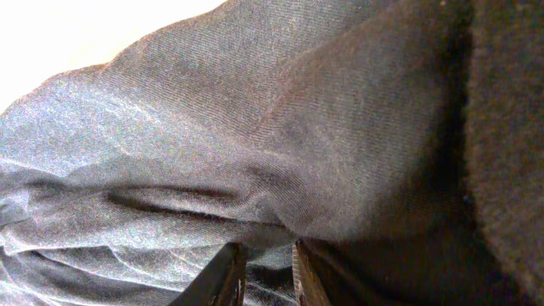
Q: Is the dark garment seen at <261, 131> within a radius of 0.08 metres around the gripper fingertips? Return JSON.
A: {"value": true}
